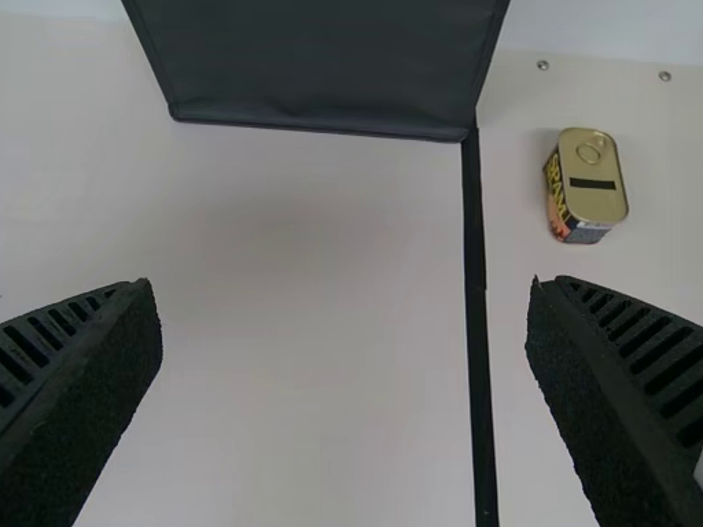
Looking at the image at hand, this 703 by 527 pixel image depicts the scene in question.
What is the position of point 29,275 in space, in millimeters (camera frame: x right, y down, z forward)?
(-270, 10, 465)

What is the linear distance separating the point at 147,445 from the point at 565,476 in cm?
31.6

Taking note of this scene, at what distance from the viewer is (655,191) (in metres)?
0.514

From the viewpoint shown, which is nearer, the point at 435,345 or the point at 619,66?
the point at 435,345

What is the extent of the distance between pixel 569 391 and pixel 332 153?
0.453m

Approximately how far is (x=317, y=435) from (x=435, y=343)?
12.0cm

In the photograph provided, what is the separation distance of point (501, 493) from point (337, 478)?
12.4cm

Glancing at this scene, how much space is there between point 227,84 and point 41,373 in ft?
1.476

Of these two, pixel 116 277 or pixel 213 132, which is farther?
pixel 213 132

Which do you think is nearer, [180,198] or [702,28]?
[180,198]

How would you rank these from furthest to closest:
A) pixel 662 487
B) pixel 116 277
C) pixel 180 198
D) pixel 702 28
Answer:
pixel 702 28 → pixel 180 198 → pixel 116 277 → pixel 662 487

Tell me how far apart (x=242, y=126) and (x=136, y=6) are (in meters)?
0.144

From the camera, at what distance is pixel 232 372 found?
1.422 feet

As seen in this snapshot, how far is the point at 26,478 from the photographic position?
72 millimetres

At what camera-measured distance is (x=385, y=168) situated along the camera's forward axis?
0.518 m

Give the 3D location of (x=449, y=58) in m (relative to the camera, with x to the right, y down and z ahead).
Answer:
(0.082, -0.171, 0.443)

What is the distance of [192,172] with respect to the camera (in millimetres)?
511

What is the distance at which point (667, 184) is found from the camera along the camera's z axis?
20.39 inches

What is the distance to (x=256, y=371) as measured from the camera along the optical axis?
1.425ft

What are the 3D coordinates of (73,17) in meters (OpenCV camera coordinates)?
(-0.298, -0.265, 0.590)

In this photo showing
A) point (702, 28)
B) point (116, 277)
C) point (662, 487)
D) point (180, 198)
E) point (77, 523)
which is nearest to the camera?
point (662, 487)

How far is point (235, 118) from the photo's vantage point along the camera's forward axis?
20.63 inches

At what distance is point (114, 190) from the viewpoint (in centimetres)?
50.1
